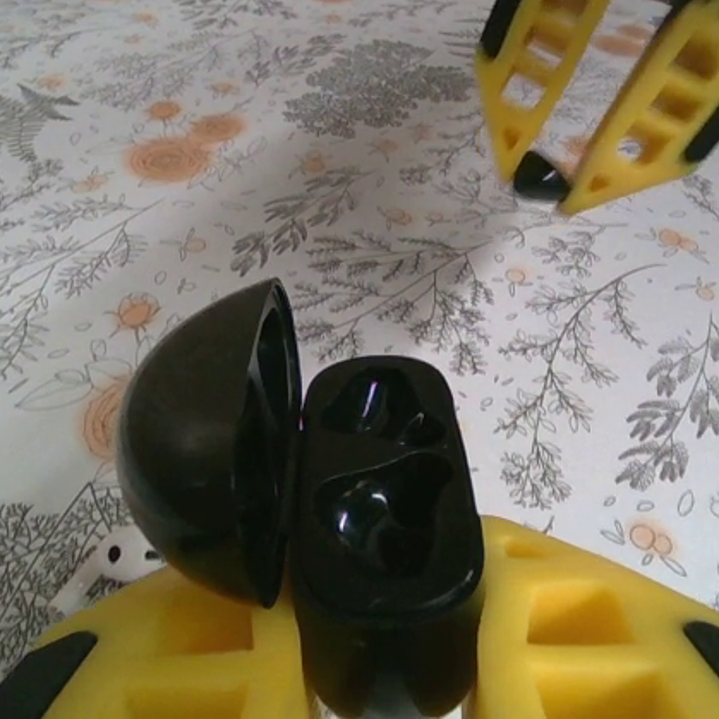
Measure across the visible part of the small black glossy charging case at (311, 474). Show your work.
Physical size ≈ 4.5 cm
Edge pixels: (163, 340), (478, 624)
Size in the image = √((478 - 163)² + (624 - 340)²) = 424 px
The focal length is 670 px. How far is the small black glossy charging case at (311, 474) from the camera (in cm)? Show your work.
Depth = focal length · physical size / size in the image = 670 · 4.5 / 424 = 7.1 cm
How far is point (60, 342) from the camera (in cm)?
26.0
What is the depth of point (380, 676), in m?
0.064
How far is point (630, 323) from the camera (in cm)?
29.2
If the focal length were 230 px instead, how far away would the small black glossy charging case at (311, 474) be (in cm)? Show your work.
Depth = focal length · physical size / size in the image = 230 · 4.5 / 424 = 2.4 cm
